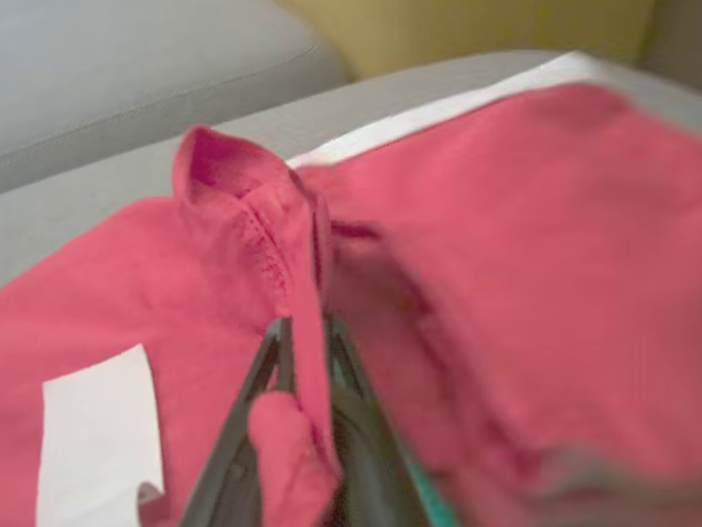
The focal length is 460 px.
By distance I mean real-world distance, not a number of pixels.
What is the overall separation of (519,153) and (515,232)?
1.54 inches

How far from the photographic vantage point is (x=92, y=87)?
42.7cm

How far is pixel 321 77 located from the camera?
0.500 metres

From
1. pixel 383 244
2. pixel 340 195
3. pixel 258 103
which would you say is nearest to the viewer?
pixel 383 244

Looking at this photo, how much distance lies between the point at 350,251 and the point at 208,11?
540mm

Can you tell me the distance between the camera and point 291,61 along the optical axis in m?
0.481

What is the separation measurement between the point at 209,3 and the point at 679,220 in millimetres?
586

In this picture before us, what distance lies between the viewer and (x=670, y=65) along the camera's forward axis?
529mm

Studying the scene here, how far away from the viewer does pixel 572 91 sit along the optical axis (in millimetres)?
185

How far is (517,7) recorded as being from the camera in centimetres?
44.2

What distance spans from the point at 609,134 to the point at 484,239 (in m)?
0.084

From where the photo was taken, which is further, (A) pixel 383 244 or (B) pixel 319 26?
(B) pixel 319 26

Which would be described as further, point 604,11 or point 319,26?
point 319,26

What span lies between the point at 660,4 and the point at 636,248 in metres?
0.522

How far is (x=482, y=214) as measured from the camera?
0.141 m

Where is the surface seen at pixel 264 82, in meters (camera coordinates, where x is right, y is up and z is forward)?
(-0.087, 0.180, 0.467)

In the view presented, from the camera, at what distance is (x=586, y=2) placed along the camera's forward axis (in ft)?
1.531

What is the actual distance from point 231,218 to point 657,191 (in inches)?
5.27

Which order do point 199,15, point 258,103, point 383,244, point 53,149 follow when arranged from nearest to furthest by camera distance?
point 383,244 → point 53,149 → point 258,103 → point 199,15

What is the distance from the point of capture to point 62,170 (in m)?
0.406

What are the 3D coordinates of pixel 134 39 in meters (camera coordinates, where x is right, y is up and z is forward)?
(-0.231, 0.239, 0.483)

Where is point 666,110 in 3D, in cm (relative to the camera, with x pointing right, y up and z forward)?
(18.6, 9.0, 29.5)

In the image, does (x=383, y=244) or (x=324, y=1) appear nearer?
(x=383, y=244)
